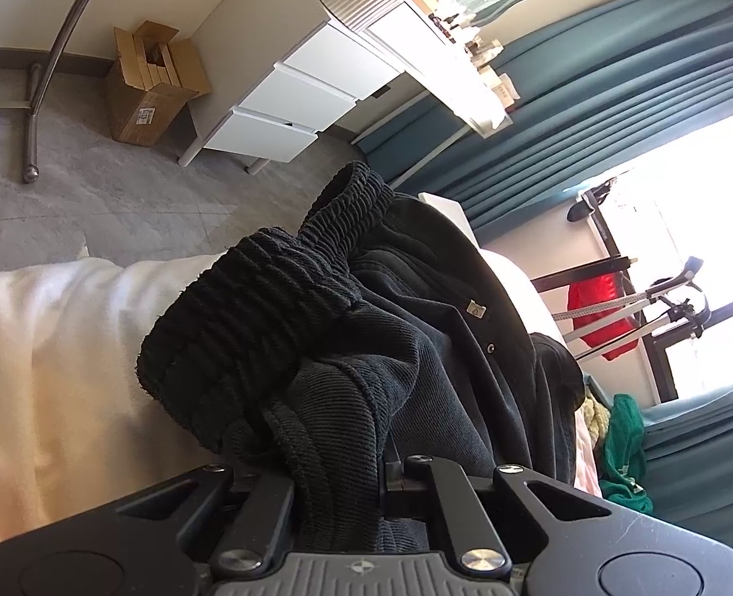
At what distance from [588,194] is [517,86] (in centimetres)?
63.6

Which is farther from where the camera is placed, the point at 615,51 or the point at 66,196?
the point at 615,51

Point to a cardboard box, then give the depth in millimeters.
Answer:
[153,86], 862 millimeters

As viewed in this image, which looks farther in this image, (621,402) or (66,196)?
(621,402)

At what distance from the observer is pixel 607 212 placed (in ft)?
6.159

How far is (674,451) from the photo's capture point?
147.8 cm

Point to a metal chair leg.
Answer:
[41,80]

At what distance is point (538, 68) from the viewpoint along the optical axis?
1.695 meters

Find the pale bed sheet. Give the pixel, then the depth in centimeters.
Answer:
(25, 369), 13.5 centimeters

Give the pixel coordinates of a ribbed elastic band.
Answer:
[258,314]

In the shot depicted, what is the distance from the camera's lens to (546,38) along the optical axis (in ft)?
5.380

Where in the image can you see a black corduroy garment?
(403, 353)

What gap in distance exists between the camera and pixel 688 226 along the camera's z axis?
64.29 inches

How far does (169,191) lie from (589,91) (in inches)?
72.76

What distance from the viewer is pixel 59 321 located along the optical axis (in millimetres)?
161

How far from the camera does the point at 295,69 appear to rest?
93.8 cm

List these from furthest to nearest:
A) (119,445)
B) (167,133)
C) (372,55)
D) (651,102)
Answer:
(651,102) > (167,133) > (372,55) > (119,445)

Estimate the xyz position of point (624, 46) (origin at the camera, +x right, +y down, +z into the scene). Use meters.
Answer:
(1.255, -1.278, 1.461)

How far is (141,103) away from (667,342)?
2344 mm

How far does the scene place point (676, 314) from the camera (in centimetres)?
108.4

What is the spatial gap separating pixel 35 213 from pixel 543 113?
79.69 inches

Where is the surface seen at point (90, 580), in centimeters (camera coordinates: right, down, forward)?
(-4.3, 4.2, 4.2)
